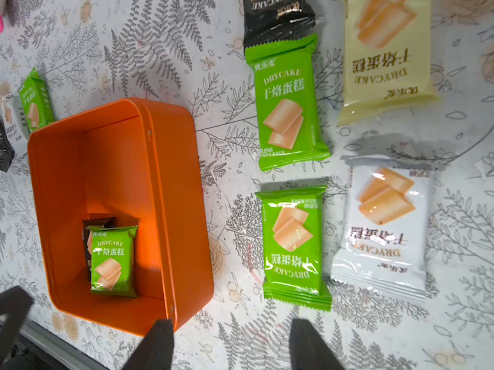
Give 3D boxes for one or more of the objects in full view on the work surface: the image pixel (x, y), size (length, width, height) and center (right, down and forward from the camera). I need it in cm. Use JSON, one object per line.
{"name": "white snack packet", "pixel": [382, 246], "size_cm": [7.9, 5.2, 1.8], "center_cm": [8.4, 2.4, 17.4]}

